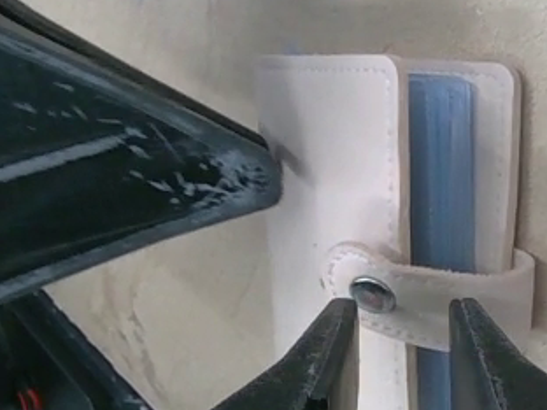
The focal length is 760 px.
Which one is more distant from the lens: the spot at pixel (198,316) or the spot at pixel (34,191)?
The spot at pixel (198,316).
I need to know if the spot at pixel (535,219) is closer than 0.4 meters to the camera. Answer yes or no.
Yes.
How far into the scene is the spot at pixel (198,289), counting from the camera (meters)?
0.288 meters.
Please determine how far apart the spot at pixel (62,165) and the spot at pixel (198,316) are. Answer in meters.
0.134 meters.
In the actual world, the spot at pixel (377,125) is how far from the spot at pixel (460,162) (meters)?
0.021 meters.
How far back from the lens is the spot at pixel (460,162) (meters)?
0.165 meters.
